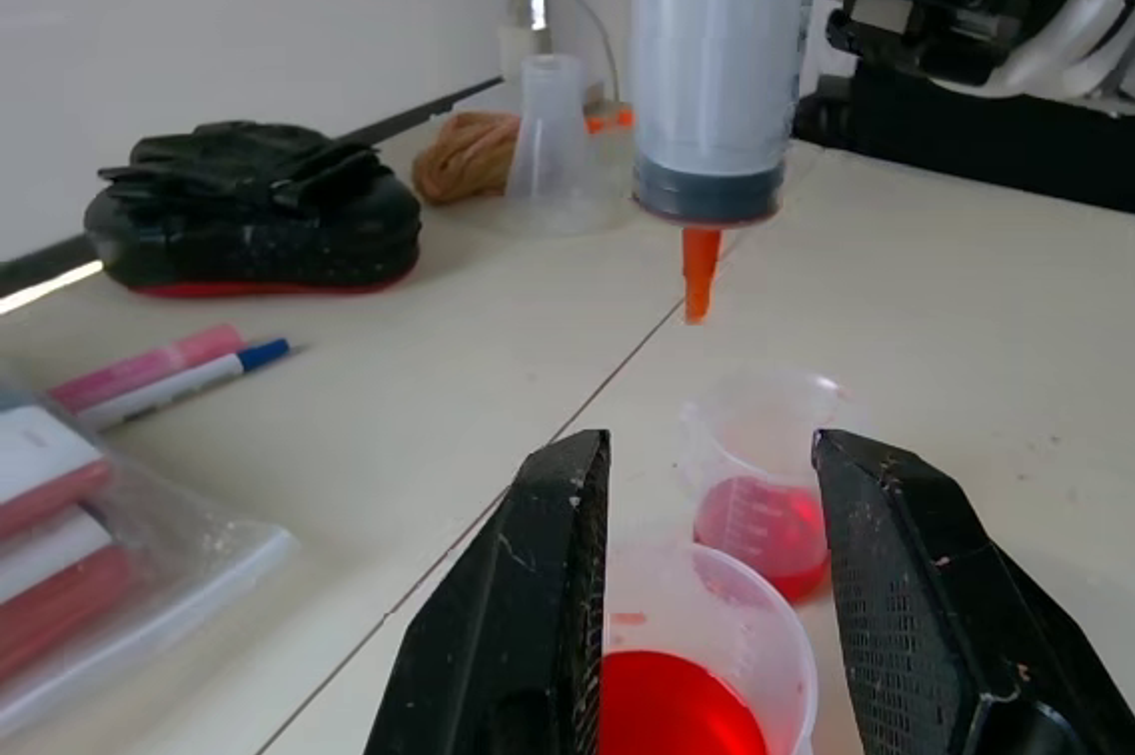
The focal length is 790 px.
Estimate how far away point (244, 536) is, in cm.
35.0
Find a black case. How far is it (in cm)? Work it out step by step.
Location: (250, 212)
Opposite edges: (86, 211), (418, 203)
Span in the image = sqrt((418 - 86)^2 + (211 - 203)^2) = 332 px
Real span ≈ 21.6 cm
Depth = focal length * real span / span in the image = 790 * 21.6 / 332 = 51.4 cm
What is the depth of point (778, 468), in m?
0.38
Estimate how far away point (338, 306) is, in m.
0.54
